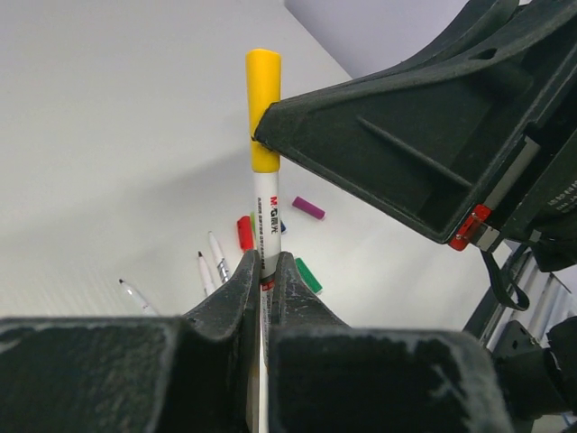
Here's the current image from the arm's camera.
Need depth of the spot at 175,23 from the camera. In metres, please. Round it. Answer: 0.53 metres
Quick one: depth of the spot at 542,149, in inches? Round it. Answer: 5 inches
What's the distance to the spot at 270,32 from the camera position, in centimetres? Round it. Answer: 64 centimetres
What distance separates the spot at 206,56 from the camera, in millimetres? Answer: 518 millimetres
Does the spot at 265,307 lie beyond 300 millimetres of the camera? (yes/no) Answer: no
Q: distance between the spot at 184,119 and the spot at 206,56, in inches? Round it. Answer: 6 inches
